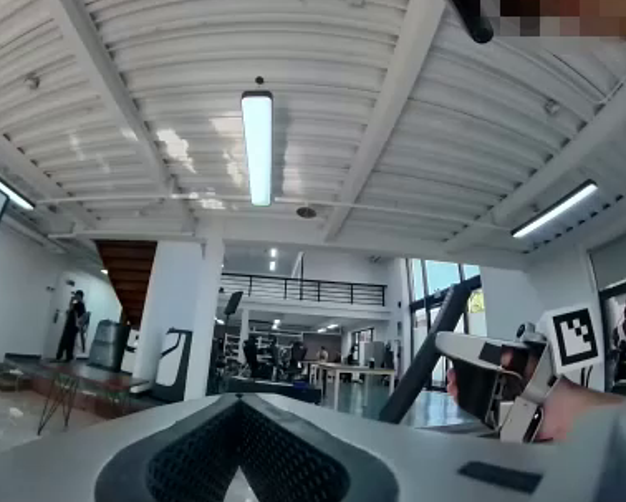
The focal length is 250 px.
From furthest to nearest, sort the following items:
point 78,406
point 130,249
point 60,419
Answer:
point 130,249 > point 78,406 > point 60,419

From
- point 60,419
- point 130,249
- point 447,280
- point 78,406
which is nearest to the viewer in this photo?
point 60,419

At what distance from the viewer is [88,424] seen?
166.6 cm

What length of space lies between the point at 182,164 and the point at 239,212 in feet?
3.538

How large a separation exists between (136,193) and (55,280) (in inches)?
121.59

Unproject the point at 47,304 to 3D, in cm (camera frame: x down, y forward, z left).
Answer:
(95.7, 288.6, 489.3)

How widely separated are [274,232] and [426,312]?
5.786 metres

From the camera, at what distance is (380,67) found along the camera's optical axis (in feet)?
5.074

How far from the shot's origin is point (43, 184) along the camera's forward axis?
1898 mm

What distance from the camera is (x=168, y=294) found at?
3230 mm

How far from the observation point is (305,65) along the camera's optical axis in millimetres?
1510

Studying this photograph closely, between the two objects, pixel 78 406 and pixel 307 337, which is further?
pixel 307 337

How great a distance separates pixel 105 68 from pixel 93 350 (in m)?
4.367

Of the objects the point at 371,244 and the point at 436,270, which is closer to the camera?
the point at 371,244

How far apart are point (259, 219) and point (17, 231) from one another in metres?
4.259

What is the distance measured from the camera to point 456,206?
10.238 feet

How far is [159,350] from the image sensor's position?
9.734 feet

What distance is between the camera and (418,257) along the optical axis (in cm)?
382.6

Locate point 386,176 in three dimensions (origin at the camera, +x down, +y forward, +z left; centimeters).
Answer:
(-75.9, 262.0, -77.2)

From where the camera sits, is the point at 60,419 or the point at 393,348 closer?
the point at 60,419

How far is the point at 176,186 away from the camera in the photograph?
2.527 meters

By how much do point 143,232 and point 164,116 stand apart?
2.033 metres

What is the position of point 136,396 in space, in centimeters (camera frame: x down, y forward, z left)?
(199.3, 243.4, 225.0)
